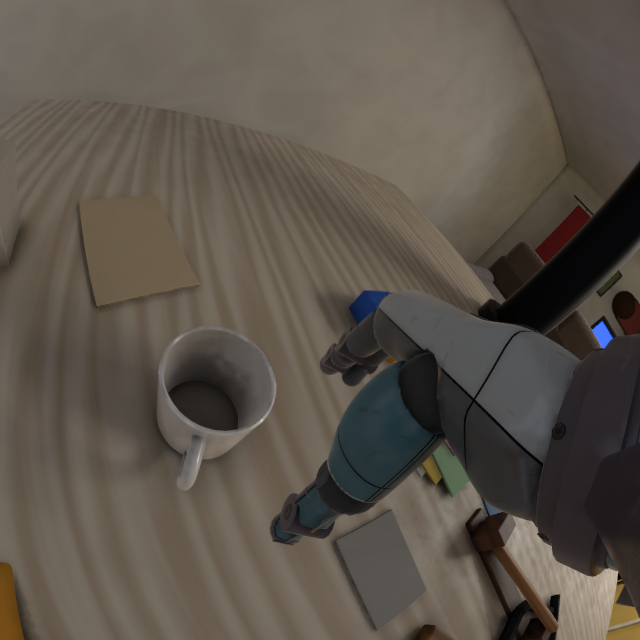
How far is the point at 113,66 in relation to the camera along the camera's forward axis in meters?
0.777

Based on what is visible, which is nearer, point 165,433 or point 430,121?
point 165,433

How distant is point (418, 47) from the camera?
125.6 centimetres

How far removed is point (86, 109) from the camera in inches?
19.38

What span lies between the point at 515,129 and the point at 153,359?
3.585 meters

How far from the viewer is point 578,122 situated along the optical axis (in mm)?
1704

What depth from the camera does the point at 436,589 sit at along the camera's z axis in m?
0.239

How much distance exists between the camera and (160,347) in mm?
284

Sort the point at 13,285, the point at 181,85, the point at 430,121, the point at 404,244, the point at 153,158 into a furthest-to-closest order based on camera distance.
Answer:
the point at 430,121 > the point at 181,85 > the point at 404,244 > the point at 153,158 > the point at 13,285

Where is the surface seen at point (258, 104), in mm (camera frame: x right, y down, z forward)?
(-356, -1248, 1349)

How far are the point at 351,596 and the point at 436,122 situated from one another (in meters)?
2.689

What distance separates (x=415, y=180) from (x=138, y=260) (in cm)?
264.9

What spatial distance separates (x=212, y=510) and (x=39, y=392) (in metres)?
0.199

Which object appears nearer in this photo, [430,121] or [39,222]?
[39,222]

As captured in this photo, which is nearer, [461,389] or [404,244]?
[461,389]

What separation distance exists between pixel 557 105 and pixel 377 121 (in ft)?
7.700

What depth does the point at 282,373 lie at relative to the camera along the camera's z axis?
350 millimetres

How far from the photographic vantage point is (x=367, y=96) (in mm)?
1530

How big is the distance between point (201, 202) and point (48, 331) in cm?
35.7

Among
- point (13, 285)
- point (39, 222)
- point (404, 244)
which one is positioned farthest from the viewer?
point (404, 244)

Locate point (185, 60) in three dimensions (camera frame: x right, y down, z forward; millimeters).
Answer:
(-678, -1308, 948)

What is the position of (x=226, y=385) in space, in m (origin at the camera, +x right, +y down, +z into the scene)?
(-0.094, 0.066, 0.280)

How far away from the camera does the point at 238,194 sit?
1.840 ft
